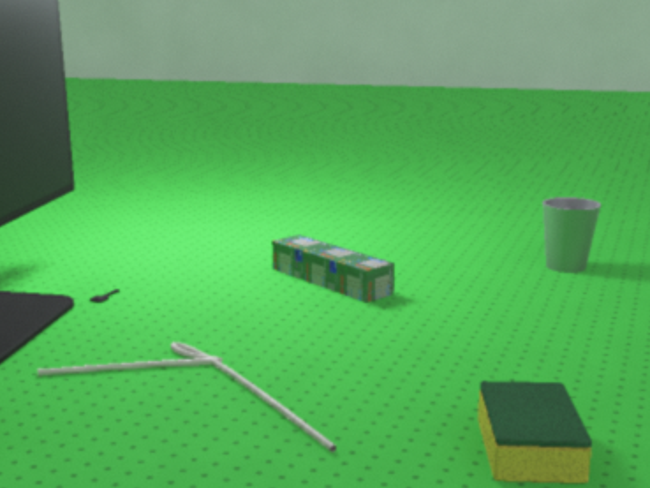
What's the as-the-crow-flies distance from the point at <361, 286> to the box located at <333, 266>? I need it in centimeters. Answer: 5.2cm
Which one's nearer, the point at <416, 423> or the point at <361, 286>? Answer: the point at <416, 423>
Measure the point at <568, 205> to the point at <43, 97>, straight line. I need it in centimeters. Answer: 69.8cm
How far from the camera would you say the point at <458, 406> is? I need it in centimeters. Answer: 83.9cm
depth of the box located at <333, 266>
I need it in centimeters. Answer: 114.1cm
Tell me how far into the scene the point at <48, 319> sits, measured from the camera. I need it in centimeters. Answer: 102.6cm
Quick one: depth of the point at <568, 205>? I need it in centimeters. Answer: 125.7cm
